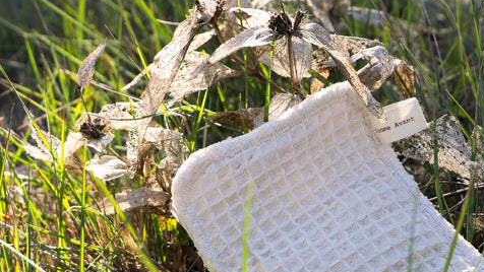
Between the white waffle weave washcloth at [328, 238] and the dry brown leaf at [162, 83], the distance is 111 millimeters.
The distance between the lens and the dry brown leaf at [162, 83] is 425 millimeters.
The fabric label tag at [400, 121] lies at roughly 454 millimeters from the camera.
